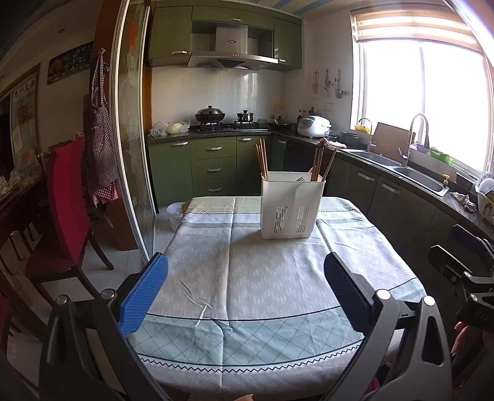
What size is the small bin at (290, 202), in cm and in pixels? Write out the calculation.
Real size ≈ 16.4 cm
Edge pixels: (292, 237), (293, 172)
Size in the image = √((293 − 292)² + (237 − 172)²) = 65 px
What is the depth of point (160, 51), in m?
1.265
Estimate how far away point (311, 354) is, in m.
0.206
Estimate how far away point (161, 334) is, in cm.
22.9
